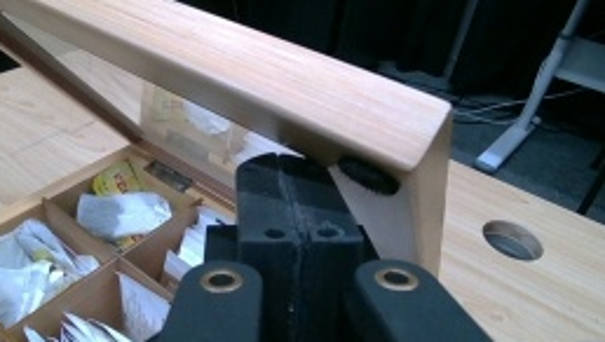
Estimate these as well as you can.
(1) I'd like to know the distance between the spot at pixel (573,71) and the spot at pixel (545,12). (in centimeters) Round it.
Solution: 36
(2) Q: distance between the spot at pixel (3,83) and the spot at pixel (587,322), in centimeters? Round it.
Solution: 60
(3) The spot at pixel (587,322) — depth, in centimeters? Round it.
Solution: 40
